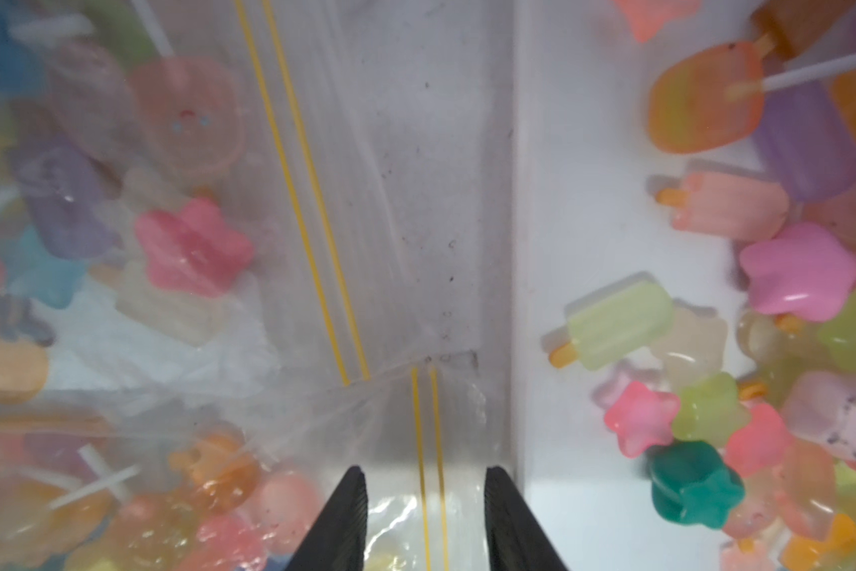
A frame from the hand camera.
Prompt: What advance is still needed to bring the fingertips level with the yellow zip strip at pixel x=259, y=75?
[A] 30 mm [B] 19 mm
Response: [A] 30 mm

Prompt: How far ahead along the tool axis is the ziploc bag at pixel x=178, y=255 from the TCP? No need to be exact.
Response: 13 mm

Prompt: Which way should I jog the tool to line it up with the yellow zip strip at pixel x=259, y=75, left or right?
[A] left [B] right
Response: [A] left

